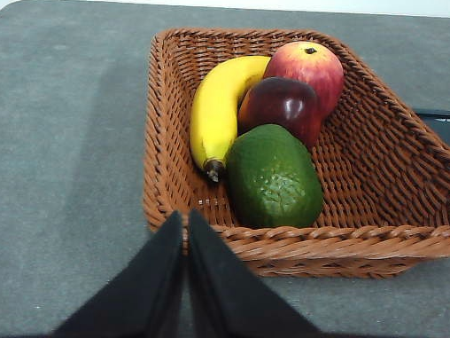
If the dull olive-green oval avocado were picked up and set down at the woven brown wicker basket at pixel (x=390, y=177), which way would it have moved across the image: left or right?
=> right
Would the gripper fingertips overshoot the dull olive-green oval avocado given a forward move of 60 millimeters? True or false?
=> false
